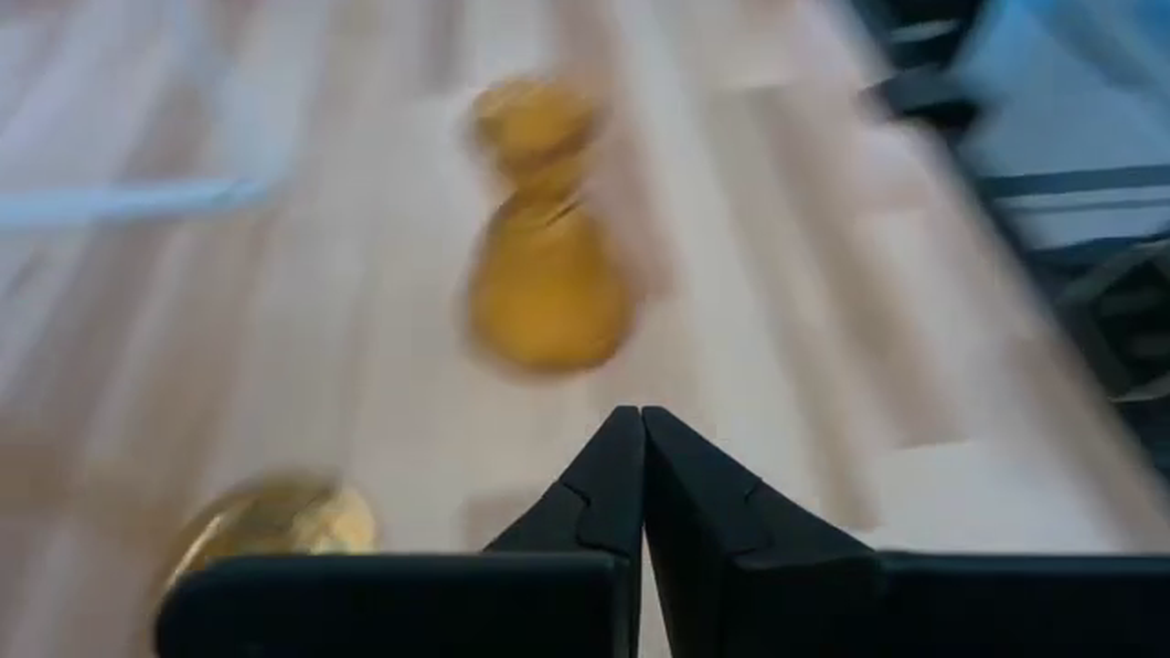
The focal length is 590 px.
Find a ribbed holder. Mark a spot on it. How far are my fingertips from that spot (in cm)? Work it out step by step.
Where the fingertips would meet: pixel (644, 438), depth ≈ 11.0 cm
Ribbed holder: pixel (540, 247), depth ≈ 20.9 cm
Forward = object depth − fingertip depth = 20.9 − 11.0 = 9.9 cm
Right of the fingertips ≈ -2.7 cm
Down from the fingertips ≈ -5.0 cm
Distance = √(forward² + right² + down²) = √(9.9² + (-2.7)² + (-5.0)²) = 11.4 cm
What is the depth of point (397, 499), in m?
0.208
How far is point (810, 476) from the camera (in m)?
0.212
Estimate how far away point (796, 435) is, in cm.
22.0
